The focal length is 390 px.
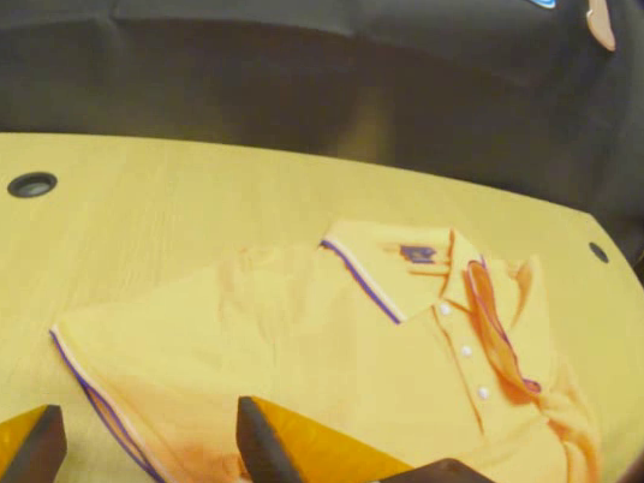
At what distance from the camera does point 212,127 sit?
20.24 inches

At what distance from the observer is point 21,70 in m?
0.370

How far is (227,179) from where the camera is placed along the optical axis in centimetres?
44.6

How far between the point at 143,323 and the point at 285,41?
0.442 metres

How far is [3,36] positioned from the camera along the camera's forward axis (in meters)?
0.331

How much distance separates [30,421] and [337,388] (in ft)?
0.634

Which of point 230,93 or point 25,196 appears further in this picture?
point 230,93

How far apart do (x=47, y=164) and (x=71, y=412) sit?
1.197ft

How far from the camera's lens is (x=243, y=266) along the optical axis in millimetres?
325

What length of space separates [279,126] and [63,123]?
0.322m

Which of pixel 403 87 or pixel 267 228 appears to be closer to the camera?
pixel 267 228

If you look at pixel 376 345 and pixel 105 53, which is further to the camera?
pixel 105 53

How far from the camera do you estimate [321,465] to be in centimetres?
10.2

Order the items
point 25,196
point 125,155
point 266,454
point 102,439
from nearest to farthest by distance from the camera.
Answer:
point 266,454
point 102,439
point 25,196
point 125,155

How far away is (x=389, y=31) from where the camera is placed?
48.7 cm

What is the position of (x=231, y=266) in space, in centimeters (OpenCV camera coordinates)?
(-7.7, 2.4, 32.1)

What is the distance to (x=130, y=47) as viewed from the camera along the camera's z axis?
40.8cm

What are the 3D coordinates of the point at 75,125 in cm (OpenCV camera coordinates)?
(-34.1, -19.9, 44.7)

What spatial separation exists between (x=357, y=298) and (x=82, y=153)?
15.46 inches

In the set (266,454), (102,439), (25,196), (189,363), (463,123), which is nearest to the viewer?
(266,454)

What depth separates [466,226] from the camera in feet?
1.673

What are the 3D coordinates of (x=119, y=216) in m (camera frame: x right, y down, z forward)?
(-0.196, -0.028, 0.335)

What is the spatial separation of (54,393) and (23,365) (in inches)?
1.36
